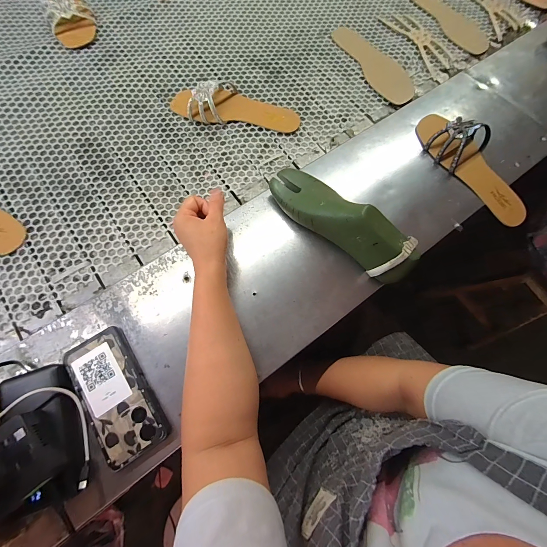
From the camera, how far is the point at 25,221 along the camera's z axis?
476mm

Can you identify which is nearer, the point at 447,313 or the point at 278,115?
the point at 278,115

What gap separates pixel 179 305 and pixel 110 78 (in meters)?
0.522

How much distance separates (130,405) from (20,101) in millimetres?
636

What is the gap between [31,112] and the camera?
0.553 metres

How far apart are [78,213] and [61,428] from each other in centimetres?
33.2

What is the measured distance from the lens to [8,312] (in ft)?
1.400

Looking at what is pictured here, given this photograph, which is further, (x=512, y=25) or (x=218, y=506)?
(x=512, y=25)

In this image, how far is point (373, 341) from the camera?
0.519 meters

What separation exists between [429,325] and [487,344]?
0.217m

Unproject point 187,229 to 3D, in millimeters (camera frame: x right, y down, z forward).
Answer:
(-113, -58, 373)

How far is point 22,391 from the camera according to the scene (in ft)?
1.127

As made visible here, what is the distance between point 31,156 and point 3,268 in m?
0.220

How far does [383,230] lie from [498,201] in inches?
11.15

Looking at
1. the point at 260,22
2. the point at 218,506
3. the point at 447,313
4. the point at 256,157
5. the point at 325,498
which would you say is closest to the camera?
the point at 218,506

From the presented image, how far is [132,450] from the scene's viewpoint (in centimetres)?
34.3

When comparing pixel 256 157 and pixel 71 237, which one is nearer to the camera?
pixel 71 237

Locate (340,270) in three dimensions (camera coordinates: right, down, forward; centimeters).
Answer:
(10.4, -0.4, 43.9)

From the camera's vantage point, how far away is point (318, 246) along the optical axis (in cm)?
44.7

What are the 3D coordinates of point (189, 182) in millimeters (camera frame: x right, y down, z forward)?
(-153, -166, 518)

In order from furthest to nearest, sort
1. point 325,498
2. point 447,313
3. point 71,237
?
1. point 447,313
2. point 71,237
3. point 325,498

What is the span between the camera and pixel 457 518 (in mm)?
209

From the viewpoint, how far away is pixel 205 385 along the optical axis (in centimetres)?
32.5
